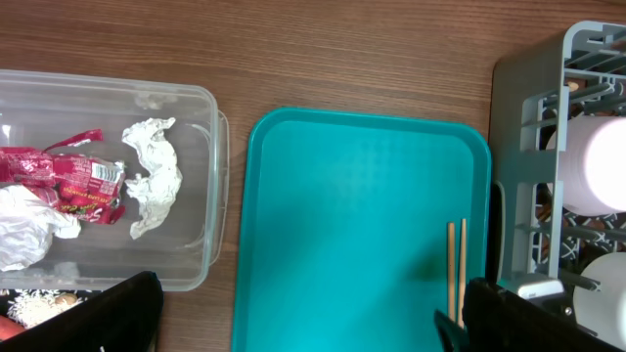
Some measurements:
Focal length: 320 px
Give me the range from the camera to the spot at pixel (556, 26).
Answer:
17.0 in
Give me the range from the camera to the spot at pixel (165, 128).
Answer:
13.5 in
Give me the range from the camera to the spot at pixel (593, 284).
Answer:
13.6 in
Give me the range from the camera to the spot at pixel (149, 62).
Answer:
15.2 in
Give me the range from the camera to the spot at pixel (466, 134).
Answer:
15.9 in
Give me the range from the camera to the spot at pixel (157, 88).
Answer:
11.1 in
